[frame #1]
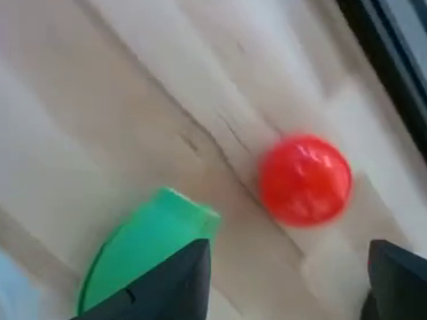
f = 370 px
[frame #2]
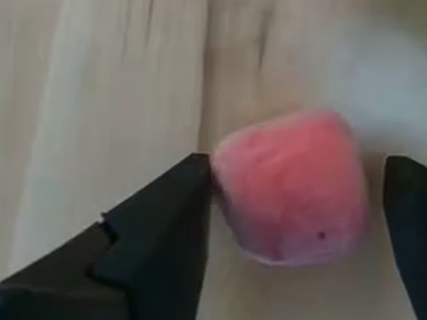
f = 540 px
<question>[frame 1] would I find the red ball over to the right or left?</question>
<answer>right</answer>
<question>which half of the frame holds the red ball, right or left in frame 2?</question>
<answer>right</answer>
